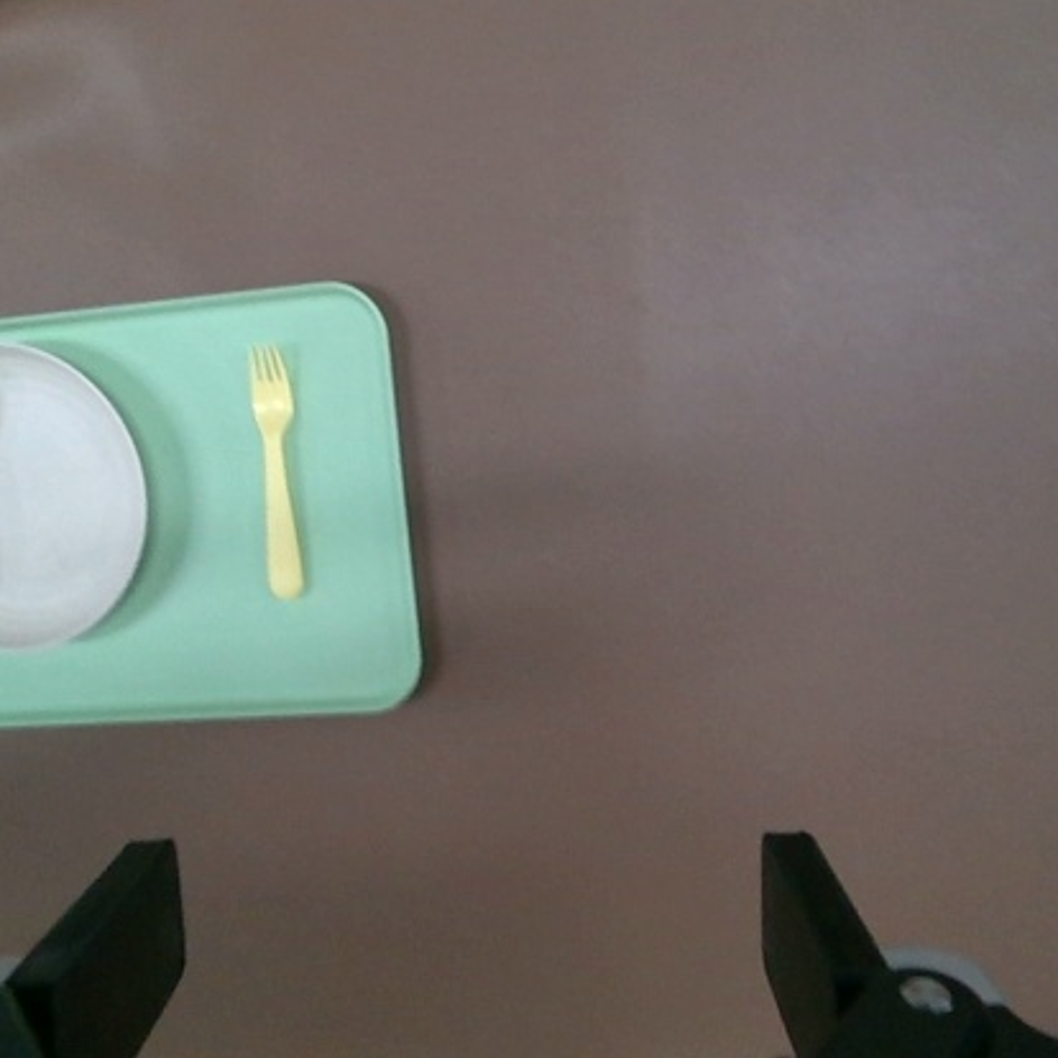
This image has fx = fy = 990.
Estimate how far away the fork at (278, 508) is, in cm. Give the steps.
True size ≈ 15.9 cm
Opposite edges: (268, 345), (285, 600)
Size in the image = √((285 − 268)² + (600 − 345)²) = 256 px
Depth = focal length × true size / size in the image = 990 × 15.9 / 256 = 61.5 cm
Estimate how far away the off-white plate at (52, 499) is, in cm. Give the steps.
True size ≈ 19.7 cm
Opposite edges: (2, 346), (2, 647)
Size in the image = 647 − 346 = 301 px
Depth = focal length × true size / size in the image = 990 × 19.7 / 301 = 64.8 cm
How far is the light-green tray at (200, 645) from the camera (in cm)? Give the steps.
True size ≈ 26.7 cm
Opposite edges: (104, 310), (150, 719)
Size in the image = √((150 − 104)² + (719 − 310)²) = 412 px
Depth = focal length × true size / size in the image = 990 × 26.7 / 412 = 64.2 cm
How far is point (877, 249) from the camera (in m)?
0.56
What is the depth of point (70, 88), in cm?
61.1
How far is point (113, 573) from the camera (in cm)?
63.7
